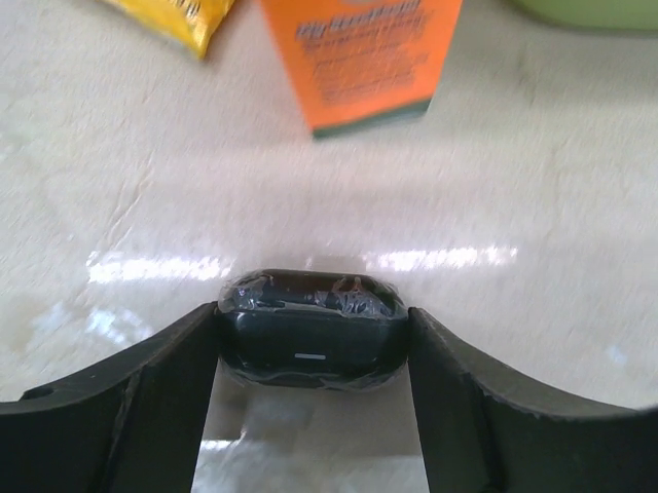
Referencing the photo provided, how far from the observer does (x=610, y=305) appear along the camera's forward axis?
0.507 feet

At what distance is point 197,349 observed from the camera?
114 millimetres

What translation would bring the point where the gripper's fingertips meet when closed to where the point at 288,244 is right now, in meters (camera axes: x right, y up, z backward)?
(-0.010, 0.026, -0.006)

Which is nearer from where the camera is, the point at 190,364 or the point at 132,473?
the point at 132,473

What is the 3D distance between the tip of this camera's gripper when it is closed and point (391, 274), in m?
0.033

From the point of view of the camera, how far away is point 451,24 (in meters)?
0.100

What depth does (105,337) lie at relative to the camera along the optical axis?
0.150 meters

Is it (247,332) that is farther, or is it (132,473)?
(247,332)

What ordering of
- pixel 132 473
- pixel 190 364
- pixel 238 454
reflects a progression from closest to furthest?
pixel 132 473
pixel 190 364
pixel 238 454

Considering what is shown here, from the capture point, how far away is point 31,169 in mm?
154

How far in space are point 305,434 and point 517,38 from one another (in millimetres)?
178

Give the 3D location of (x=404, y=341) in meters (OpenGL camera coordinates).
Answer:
(0.023, -0.030, -0.131)

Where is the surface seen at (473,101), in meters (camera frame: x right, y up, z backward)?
(0.055, 0.060, -0.160)

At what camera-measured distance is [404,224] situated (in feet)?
0.509

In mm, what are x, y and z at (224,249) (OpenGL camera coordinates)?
(-42, 0, -153)

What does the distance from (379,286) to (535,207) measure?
74 mm

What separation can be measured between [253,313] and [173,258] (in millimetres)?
47

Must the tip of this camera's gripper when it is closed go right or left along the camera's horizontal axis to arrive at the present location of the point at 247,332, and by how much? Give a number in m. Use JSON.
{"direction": "left", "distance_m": 0.020}

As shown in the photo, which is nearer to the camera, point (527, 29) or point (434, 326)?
point (434, 326)

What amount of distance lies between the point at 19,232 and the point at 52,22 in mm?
85

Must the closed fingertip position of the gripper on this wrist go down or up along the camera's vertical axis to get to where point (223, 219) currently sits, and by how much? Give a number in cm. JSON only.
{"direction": "up", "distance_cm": 3.6}

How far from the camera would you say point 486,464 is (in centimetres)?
6.8

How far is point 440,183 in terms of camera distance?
157 mm

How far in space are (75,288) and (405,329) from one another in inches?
4.89

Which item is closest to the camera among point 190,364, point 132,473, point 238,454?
point 132,473

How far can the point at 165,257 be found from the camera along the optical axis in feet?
0.501

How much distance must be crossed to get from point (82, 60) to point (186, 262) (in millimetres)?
92
